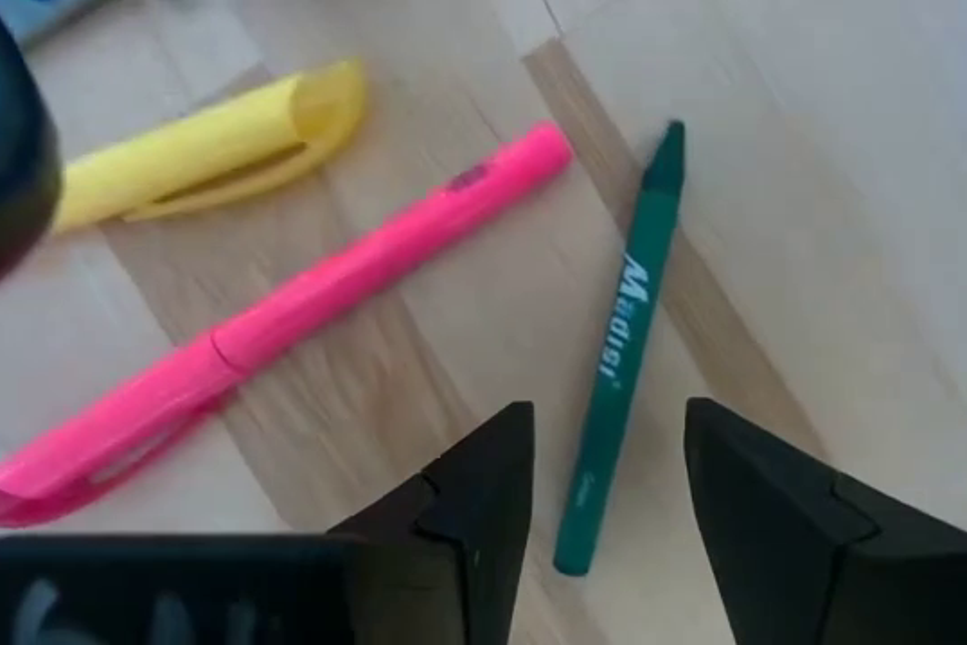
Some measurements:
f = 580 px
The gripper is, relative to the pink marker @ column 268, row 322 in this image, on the right.
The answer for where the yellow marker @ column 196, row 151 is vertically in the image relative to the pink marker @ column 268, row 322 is up.
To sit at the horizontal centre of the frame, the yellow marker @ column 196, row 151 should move right.
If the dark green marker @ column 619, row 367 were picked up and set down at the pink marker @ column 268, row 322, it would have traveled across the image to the left.
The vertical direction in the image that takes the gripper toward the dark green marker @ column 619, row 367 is up.
